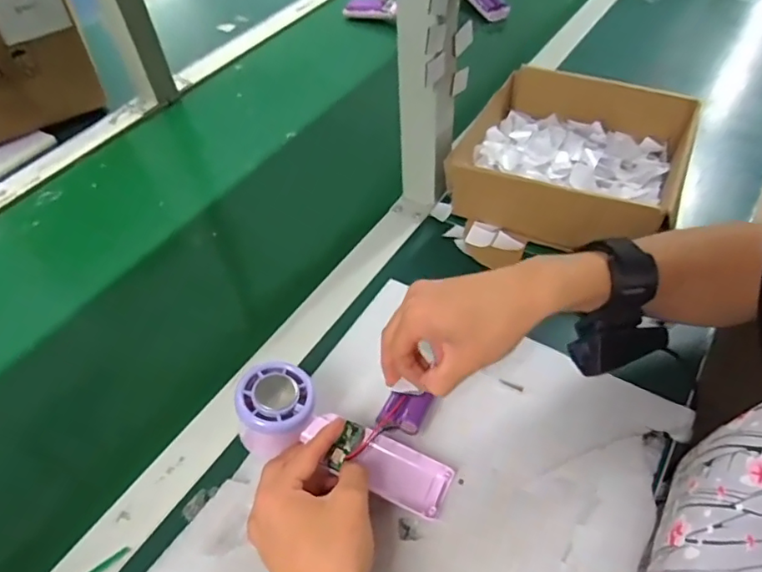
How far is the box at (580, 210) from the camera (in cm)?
58.6
